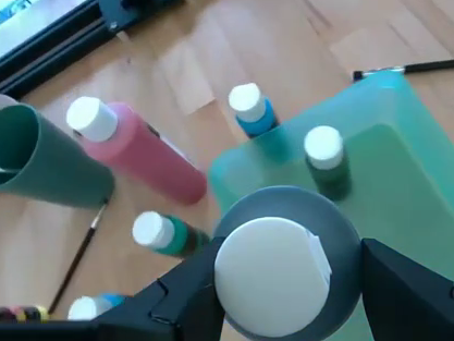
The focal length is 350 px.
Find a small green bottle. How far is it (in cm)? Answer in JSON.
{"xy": [167, 235], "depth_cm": 28.4}
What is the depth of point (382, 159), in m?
0.34
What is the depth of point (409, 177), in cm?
33.0
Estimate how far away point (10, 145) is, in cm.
35.2
